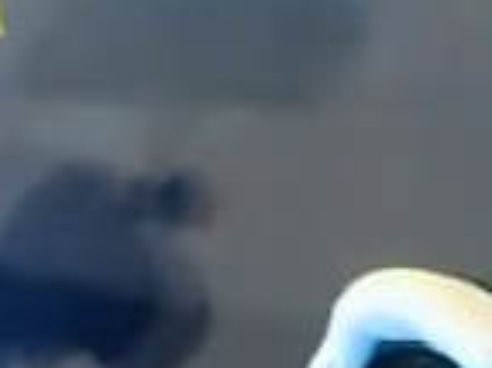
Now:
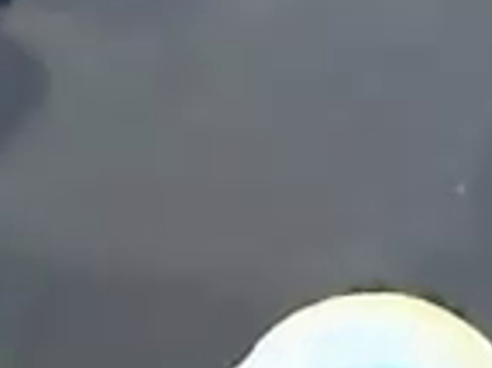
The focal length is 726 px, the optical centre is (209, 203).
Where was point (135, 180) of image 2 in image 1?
[295, 241]
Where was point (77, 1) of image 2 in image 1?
[241, 103]
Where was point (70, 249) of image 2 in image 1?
[248, 299]
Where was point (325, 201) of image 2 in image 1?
[442, 240]
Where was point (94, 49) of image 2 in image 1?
[257, 141]
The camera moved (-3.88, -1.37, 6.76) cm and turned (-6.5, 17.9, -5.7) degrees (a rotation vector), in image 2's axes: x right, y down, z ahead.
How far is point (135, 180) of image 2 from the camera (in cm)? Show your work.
Same point in image 1: (295, 241)
Lens distortion: small
With the camera's turn undone = (295, 241) rotated by (6.5, -17.9, 5.7) degrees = (66, 155)
Disparity in x = 66 - 135 = -69 px
Pixels from centre = 66 - 209 = -143 px
Depth = (focal length · move right - pixels from centre · move ahead) / disparity = (726 · (-3.88) - (-143) · 6.76) / (-69) = (-2816.88 - (-966.68)) / (-69) = -1850.2 / (-69) = 26.8 cm
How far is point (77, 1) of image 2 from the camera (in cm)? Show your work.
Same point in image 1: (241, 103)
Lens distortion: too large to triangulate
Depth ≈ 32.2 cm
